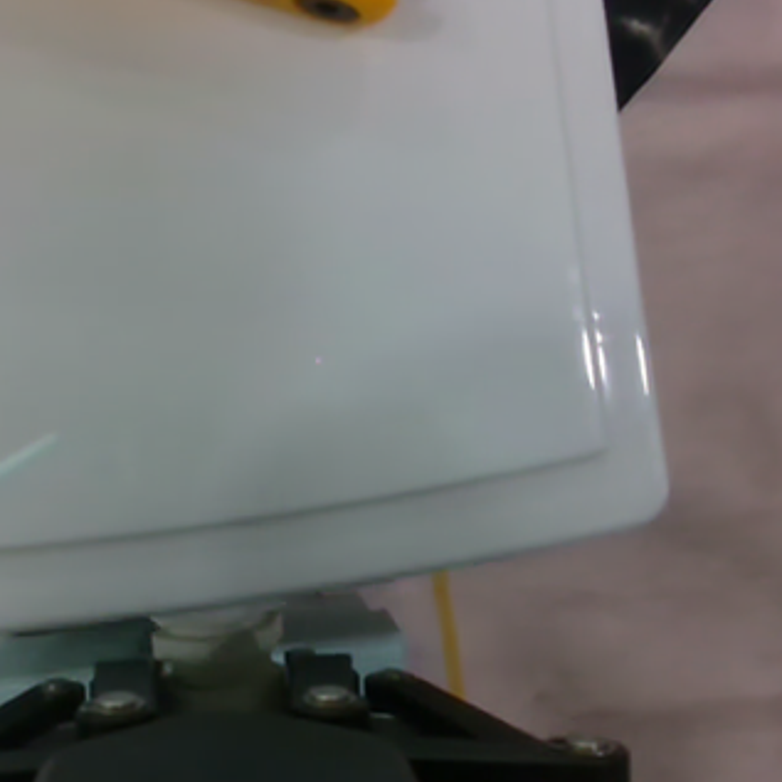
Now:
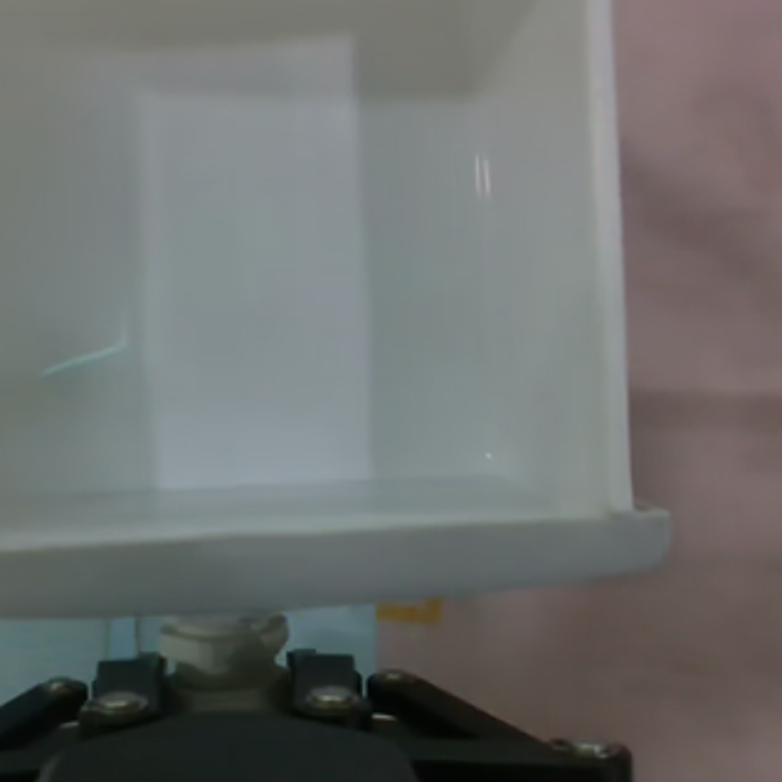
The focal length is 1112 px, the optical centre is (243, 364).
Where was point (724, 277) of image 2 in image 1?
[739, 579]
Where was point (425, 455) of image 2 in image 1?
out of view
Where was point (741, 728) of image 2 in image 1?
out of view
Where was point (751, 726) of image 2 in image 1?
out of view
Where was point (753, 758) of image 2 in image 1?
out of view
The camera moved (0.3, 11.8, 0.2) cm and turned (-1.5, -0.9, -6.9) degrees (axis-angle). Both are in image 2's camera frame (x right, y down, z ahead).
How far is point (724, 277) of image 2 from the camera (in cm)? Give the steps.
In image 1: (739, 579)
Lens distortion: small
With the camera's turn undone = (739, 579) rotated by (1.5, 0.9, 6.9) degrees = (729, 609)
Disparity in y = 609 − 277 = 332 px
Pixels from centre = 609 − 364 = 245 px
Depth = (focal length × move down − pixels from centre × move ahead) ÷ disparity = (1112 × 11.8 − 245 × 0.2) ÷ 332 = (13121.6 − 49) ÷ 332 = 13072.6 ÷ 332 = 39.4 cm
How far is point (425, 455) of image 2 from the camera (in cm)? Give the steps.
In image 1: out of view, so can't triangulate
Depth ≈ 30.9 cm
